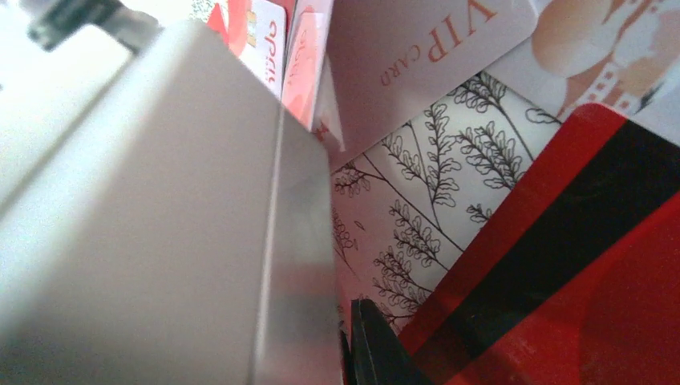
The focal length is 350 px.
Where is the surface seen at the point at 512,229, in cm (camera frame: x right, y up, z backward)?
(3.4, -0.7, -6.8)

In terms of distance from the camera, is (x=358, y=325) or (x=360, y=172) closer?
(x=358, y=325)

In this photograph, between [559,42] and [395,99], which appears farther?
[395,99]

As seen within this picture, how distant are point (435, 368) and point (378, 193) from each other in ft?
0.17

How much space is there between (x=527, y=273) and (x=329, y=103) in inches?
2.62

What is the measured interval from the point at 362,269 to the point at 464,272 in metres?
0.04

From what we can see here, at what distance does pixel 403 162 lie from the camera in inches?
3.40

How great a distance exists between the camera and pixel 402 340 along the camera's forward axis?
4.08 inches

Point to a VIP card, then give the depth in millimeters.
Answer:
(418, 72), 76 millimeters

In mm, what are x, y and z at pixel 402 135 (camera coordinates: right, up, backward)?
(15, 15, -84)

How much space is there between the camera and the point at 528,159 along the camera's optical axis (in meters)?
0.06

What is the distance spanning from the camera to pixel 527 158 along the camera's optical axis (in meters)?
0.06

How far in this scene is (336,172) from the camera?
0.359 ft

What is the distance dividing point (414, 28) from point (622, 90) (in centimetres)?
4.1

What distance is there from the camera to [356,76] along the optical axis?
90mm

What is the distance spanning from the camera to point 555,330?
0.07 m

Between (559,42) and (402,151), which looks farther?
(402,151)

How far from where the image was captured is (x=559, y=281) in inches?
2.47
